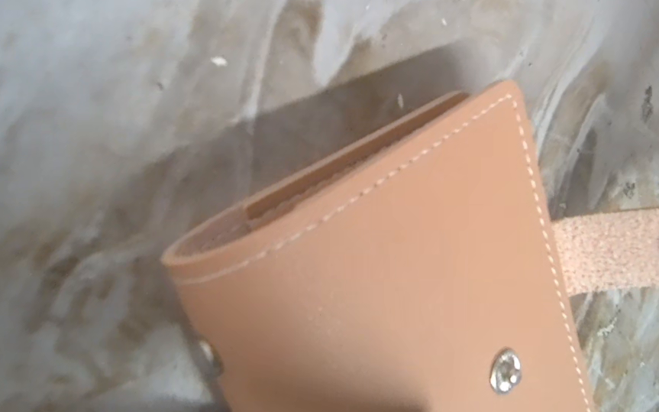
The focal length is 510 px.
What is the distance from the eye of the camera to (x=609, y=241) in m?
0.13

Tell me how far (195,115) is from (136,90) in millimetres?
10

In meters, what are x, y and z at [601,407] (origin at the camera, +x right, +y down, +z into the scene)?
(0.085, 0.058, 0.163)

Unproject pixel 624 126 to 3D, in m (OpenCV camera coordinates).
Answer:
(0.089, -0.022, 0.153)

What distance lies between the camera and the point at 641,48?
152 mm

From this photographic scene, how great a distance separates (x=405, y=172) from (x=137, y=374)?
0.182 ft

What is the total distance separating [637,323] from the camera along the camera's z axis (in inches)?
6.61

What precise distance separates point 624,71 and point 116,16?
14.0cm

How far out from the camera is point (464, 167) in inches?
3.86

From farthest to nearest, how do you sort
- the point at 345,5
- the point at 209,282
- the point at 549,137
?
the point at 549,137, the point at 345,5, the point at 209,282

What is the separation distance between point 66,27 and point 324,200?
0.05m

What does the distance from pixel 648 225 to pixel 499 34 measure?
5.6cm

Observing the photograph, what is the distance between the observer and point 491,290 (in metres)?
0.11

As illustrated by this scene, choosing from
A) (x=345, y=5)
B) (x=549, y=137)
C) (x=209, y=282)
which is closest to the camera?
(x=209, y=282)

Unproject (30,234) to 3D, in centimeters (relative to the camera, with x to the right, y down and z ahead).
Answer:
(-4.5, 0.4, 7.9)

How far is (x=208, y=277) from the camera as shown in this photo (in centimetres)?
7.7

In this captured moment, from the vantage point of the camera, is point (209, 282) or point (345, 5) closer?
point (209, 282)

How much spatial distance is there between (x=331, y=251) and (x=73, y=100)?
4.5 cm

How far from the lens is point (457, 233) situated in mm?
99

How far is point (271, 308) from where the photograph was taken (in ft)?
0.26

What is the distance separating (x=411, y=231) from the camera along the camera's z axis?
0.302ft

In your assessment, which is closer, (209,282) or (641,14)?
(209,282)
